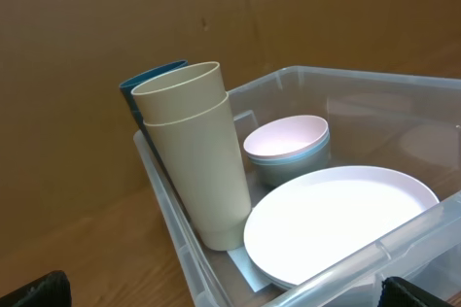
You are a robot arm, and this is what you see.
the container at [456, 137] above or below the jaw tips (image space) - Above.
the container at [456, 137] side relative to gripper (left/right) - Right.
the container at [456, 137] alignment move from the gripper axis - Right: 21.3 cm; down: 2.4 cm.
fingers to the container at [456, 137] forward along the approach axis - 20.7 cm.
